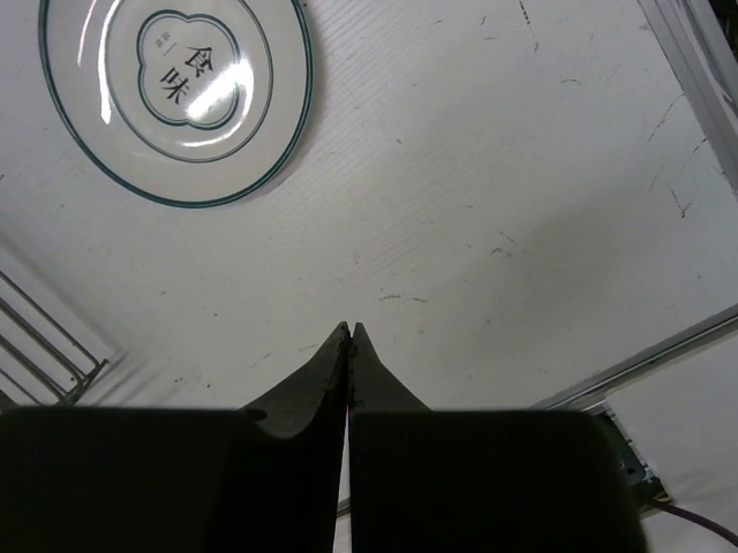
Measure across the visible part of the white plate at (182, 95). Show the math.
Actual size ≈ 17.6 cm
Opposite edges: (55, 103), (308, 103)
Size in pixels = 308 - 55 = 253 px
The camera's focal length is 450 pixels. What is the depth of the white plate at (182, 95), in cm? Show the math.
Distance from the camera = focal length × actual size / size in pixels = 450 × 17.6 / 253 = 31.3 cm
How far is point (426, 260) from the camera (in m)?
0.331
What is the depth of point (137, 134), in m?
0.319
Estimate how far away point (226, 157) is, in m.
0.317
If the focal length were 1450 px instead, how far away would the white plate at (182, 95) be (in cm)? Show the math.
Distance from the camera = focal length × actual size / size in pixels = 1450 × 17.6 / 253 = 100.9 cm
